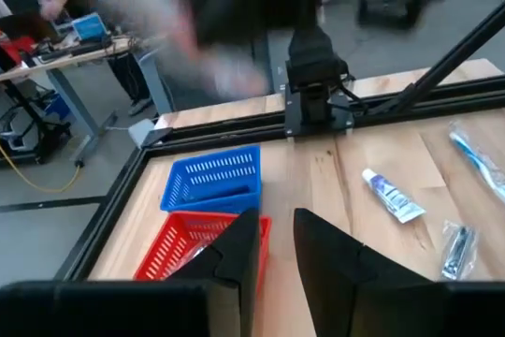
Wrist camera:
<question>Tell me the along-axis distance from the gripper's tips to the red basket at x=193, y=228. [cm]</question>
<answer>Still 28.5 cm.</answer>
<question>Is the red basket right of the gripper or left of it?</question>
<answer>Left, as far as I can tell.</answer>
